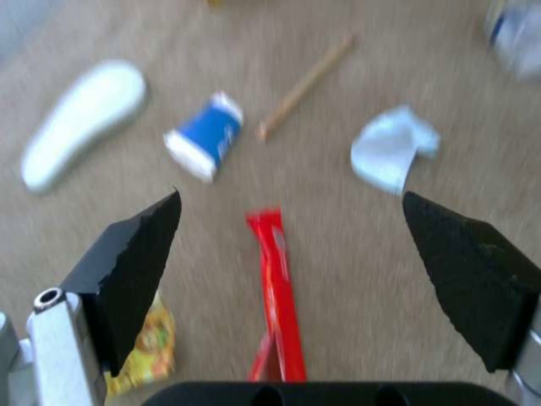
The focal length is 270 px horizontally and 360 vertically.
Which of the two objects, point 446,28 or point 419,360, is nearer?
point 419,360

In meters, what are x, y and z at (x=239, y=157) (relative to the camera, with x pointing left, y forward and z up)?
(0.051, 0.439, 0.055)

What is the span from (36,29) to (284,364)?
101.4cm

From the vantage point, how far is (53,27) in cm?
78.3

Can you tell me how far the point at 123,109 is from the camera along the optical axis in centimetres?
52.3

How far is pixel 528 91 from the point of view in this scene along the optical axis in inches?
15.62

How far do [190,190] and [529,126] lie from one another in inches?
19.35

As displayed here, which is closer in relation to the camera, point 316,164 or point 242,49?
point 316,164

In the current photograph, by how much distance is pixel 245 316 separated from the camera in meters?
0.327

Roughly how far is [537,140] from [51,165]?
2.497 feet

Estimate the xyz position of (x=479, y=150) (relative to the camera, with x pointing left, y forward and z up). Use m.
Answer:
(-0.286, 0.368, 0.054)

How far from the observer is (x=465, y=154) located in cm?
37.0

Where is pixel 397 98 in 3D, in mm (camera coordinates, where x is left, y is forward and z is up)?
(-204, 435, 125)

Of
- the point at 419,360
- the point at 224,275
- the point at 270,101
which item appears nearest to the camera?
the point at 419,360

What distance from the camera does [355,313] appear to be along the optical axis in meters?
0.307

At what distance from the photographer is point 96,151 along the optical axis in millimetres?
508

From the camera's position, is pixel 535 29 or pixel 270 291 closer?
pixel 270 291

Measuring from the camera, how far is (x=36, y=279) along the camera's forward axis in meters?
0.404

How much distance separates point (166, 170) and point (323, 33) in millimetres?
365

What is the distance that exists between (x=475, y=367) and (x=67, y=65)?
0.906 meters

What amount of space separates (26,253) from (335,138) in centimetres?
51.0

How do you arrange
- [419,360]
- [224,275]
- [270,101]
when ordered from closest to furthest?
[419,360], [224,275], [270,101]

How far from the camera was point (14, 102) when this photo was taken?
2.087 feet
